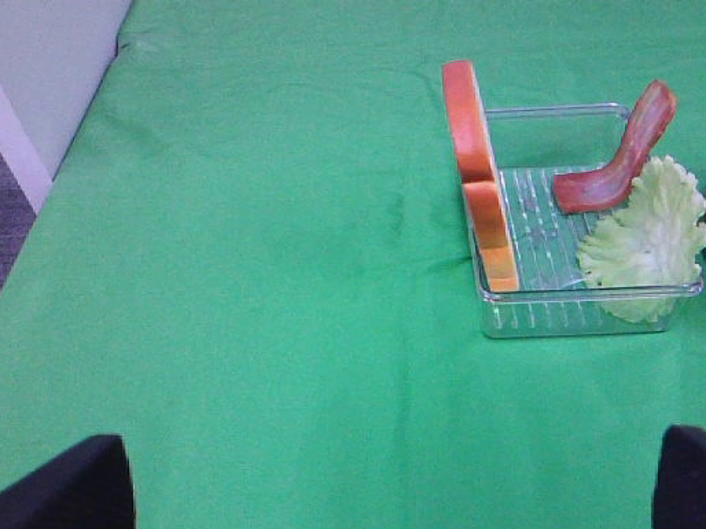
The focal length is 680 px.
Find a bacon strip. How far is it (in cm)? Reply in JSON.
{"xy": [600, 188], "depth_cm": 52.4}
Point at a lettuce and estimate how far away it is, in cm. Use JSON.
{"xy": [646, 243], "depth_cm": 46.9}
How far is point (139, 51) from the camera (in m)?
0.685
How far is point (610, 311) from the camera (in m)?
0.423
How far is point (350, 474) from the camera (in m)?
0.382
